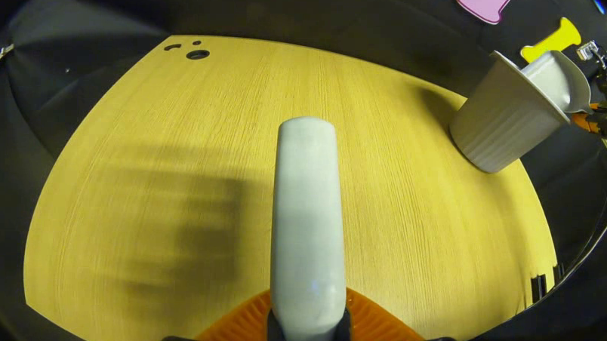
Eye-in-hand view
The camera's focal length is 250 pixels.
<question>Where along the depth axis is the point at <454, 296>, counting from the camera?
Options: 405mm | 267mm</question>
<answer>267mm</answer>
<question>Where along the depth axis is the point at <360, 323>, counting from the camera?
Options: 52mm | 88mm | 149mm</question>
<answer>88mm</answer>
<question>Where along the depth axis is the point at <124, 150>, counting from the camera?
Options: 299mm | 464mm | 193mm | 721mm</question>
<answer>299mm</answer>
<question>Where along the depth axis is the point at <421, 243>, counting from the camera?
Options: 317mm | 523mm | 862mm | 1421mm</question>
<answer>317mm</answer>
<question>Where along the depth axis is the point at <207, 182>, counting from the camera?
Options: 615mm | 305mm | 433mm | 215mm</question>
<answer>305mm</answer>
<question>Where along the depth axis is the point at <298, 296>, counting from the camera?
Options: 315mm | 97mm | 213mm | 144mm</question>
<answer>97mm</answer>
